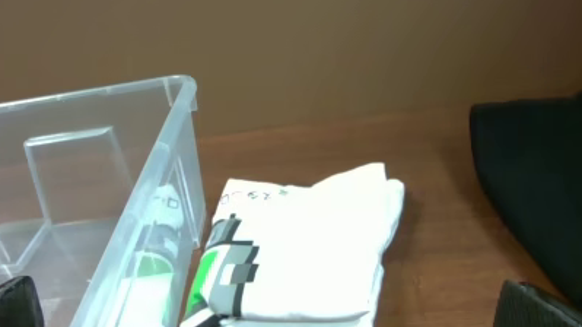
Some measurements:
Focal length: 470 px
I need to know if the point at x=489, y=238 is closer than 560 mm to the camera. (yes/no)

Yes.

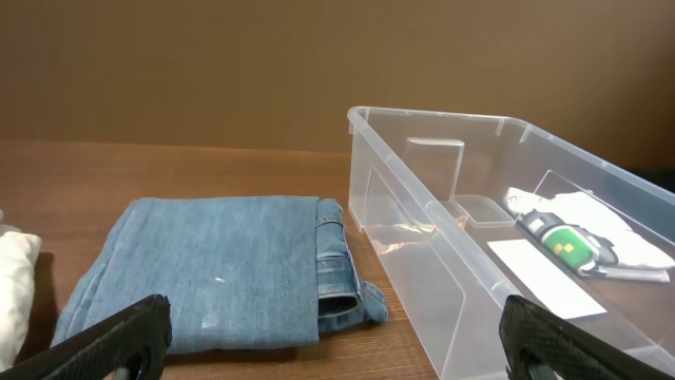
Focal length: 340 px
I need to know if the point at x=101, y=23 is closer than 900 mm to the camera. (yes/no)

Yes.

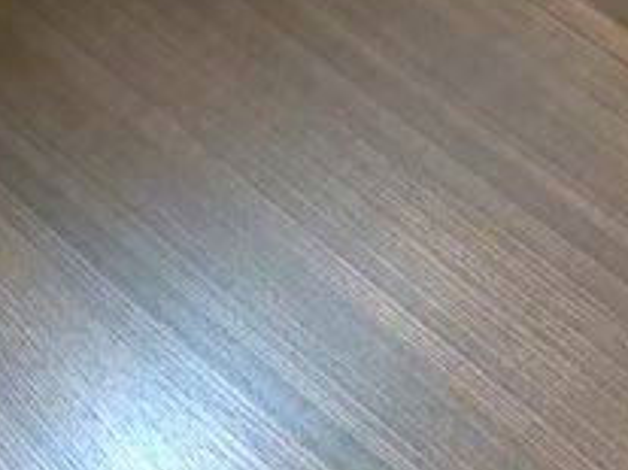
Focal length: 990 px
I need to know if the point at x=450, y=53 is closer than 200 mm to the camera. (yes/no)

No.

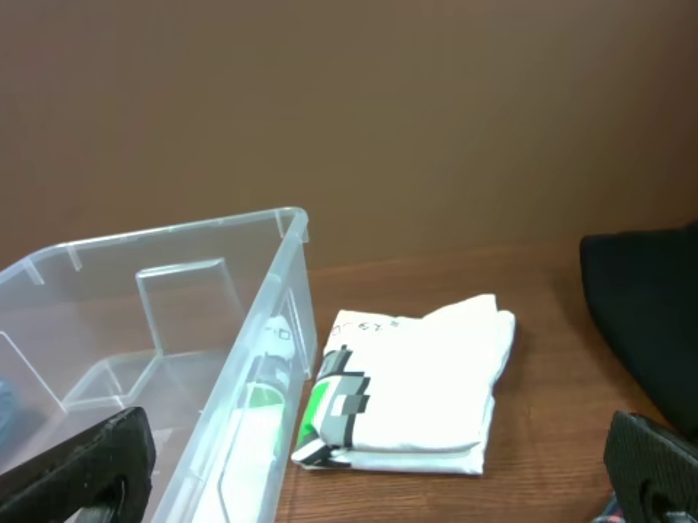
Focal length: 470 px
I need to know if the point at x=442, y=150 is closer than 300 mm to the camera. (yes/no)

No.

